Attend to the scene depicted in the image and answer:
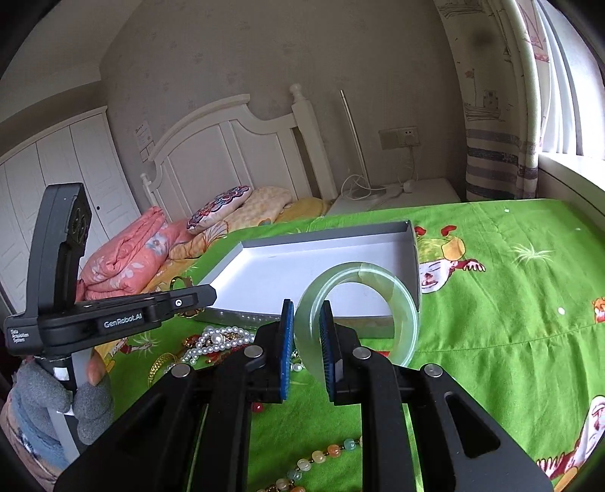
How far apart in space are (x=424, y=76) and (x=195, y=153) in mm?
1310

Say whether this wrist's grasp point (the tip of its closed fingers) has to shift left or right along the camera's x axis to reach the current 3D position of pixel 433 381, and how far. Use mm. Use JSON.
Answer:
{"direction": "right", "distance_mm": 39}

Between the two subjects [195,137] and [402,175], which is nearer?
[402,175]

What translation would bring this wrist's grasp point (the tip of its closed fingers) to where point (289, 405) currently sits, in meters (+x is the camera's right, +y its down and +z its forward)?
(-0.013, 0.088, 0.028)

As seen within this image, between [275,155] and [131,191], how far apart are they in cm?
172.0

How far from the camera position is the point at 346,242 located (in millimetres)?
337

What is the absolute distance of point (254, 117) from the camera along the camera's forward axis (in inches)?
39.60

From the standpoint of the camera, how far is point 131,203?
5.876 feet

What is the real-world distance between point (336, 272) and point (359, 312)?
0.111 m

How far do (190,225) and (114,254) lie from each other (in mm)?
418

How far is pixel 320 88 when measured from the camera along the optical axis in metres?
0.856

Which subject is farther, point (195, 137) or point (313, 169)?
point (195, 137)

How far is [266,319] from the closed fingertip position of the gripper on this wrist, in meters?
0.105

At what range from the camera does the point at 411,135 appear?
83.7cm

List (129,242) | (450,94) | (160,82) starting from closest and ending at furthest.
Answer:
1. (450,94)
2. (129,242)
3. (160,82)

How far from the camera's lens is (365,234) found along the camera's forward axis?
32.3 cm

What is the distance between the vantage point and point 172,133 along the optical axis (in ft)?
3.903

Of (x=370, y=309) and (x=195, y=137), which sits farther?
(x=195, y=137)

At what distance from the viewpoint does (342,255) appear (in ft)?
1.064

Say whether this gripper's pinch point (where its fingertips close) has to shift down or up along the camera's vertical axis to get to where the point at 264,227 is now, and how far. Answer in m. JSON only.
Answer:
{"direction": "up", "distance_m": 0.090}

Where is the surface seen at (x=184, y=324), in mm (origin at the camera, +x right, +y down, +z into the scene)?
(-172, 106, 290)

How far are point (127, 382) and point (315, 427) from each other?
26.3cm

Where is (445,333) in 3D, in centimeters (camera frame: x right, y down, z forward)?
(12.0, 7.1, 16.5)

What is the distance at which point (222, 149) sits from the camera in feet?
3.816

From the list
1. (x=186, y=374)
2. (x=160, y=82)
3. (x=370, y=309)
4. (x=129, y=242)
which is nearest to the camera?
(x=186, y=374)

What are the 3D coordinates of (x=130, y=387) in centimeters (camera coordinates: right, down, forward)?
(-22.8, 17.9, 19.9)

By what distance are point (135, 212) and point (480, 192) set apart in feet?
8.423
